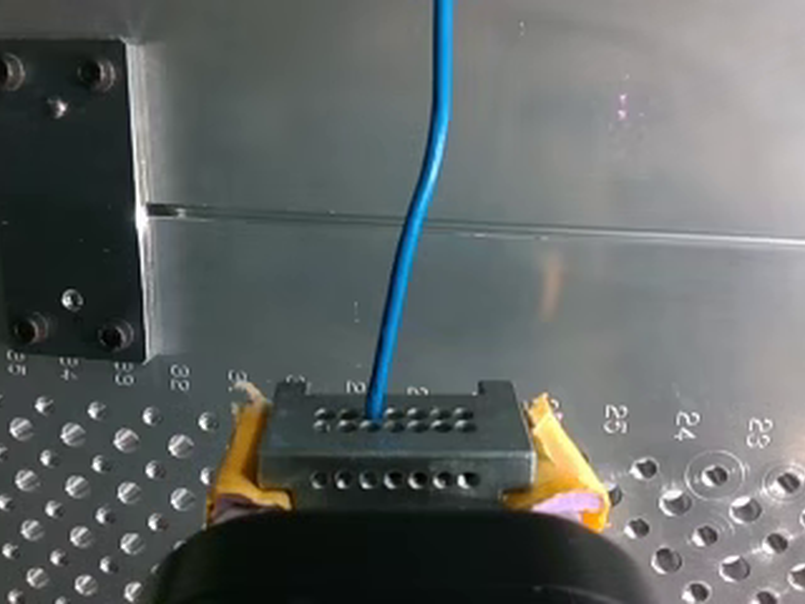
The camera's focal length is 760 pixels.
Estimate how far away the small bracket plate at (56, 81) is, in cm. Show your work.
Actual size ≈ 9.8 cm
Opposite edges: (54, 40), (81, 356)
Size in the image = √((81 - 54)² + (356 - 40)²) = 317 px
Distance from the camera = focal length × actual size / size in the image = 760 × 9.8 / 317 = 23.5 cm
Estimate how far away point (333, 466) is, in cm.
11.0
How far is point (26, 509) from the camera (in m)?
0.278
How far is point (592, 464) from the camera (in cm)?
23.3
